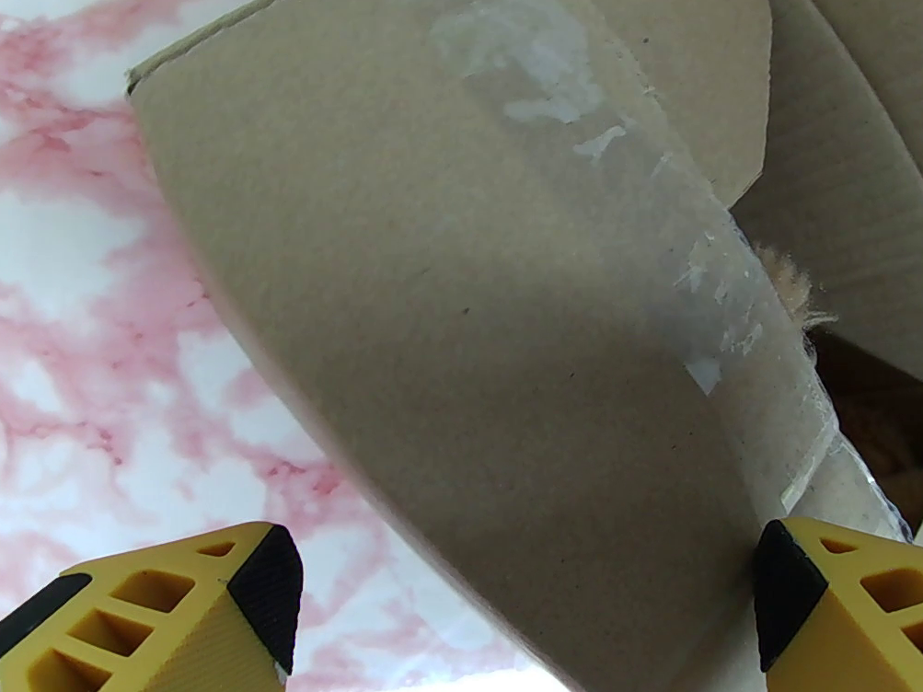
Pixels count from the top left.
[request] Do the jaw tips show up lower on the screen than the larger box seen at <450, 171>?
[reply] yes
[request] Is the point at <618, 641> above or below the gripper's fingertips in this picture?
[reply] below
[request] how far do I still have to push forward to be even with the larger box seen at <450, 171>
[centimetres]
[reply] 1.6
